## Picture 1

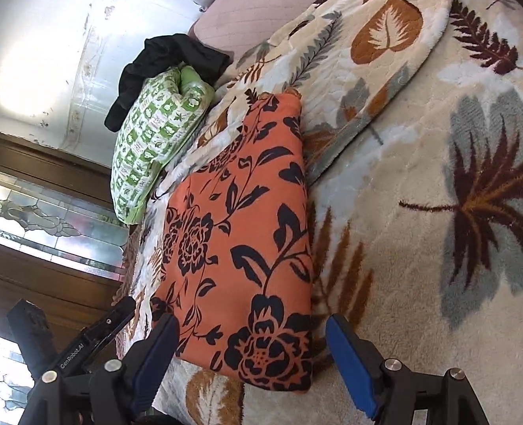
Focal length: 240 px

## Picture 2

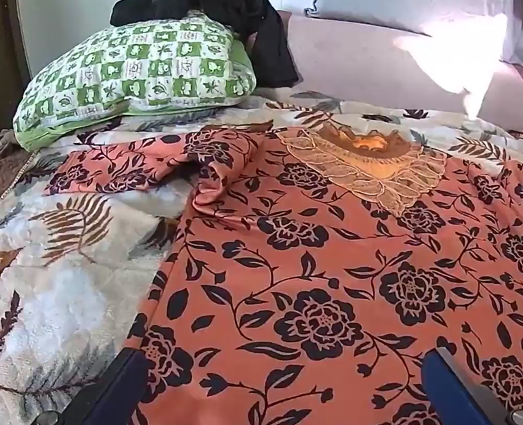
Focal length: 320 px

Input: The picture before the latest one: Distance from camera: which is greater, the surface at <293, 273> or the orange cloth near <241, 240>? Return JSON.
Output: {"result": "orange cloth near <241, 240>"}
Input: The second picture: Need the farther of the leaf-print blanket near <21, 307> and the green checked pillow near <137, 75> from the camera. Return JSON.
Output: {"result": "green checked pillow"}
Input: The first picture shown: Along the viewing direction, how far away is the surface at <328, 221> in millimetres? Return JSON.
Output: {"result_mm": 196}
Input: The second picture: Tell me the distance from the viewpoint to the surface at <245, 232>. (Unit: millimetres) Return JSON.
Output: {"result_mm": 358}
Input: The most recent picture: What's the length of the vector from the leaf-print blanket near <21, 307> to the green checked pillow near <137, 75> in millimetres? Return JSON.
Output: {"result_mm": 433}
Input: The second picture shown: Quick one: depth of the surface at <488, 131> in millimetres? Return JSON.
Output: {"result_mm": 612}
